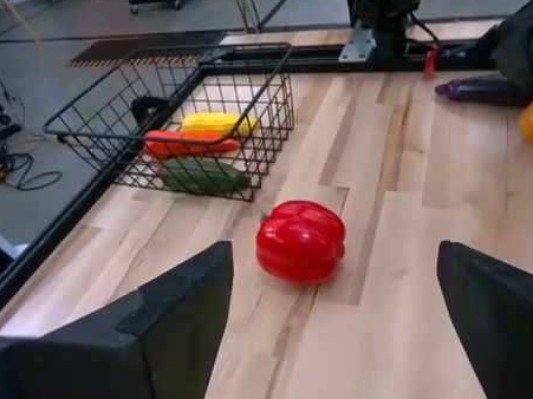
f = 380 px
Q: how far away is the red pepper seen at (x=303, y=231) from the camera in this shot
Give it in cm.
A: 35.5 cm
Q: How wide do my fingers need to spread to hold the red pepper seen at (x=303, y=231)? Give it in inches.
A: 3.2 in
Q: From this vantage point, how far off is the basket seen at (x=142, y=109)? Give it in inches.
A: 26.7 in
